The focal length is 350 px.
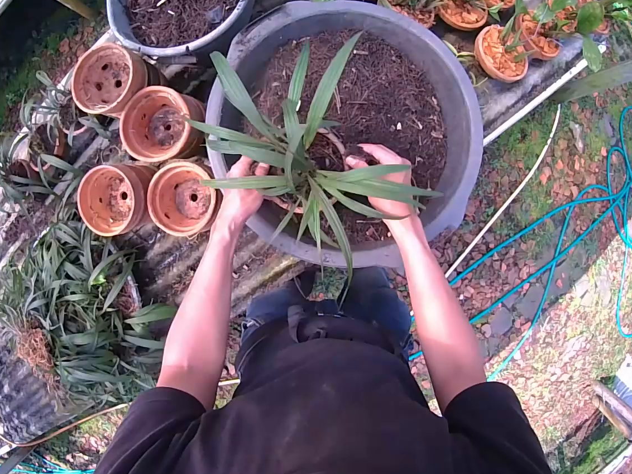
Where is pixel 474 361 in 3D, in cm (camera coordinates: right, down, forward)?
(21.6, 16.3, 40.4)

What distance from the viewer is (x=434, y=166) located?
0.69 meters

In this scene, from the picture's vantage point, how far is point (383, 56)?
65.2 centimetres

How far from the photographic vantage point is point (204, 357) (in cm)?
41.6

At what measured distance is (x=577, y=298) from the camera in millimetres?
1415

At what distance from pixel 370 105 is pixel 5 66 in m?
2.01

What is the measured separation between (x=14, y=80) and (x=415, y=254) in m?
2.08

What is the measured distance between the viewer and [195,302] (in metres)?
0.45

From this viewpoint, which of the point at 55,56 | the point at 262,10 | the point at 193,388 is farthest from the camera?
the point at 55,56

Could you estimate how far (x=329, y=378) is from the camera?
353 millimetres

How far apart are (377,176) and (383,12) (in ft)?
1.26

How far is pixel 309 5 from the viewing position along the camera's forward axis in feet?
1.90

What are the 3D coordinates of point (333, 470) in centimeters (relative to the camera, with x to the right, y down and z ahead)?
(1.8, 17.5, 21.5)

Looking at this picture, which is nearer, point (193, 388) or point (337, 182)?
point (193, 388)

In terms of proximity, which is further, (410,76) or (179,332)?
(410,76)

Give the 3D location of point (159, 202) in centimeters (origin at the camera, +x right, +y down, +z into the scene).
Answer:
(-32.5, -7.4, 66.7)

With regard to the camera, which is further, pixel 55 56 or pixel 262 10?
pixel 55 56

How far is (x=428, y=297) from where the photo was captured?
44.9 cm

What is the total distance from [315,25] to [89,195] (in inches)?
23.78

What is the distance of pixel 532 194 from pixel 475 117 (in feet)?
3.35

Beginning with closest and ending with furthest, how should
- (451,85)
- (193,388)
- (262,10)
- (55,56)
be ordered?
(193,388) → (451,85) → (262,10) → (55,56)

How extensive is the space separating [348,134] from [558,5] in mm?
653

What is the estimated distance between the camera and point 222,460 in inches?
8.60
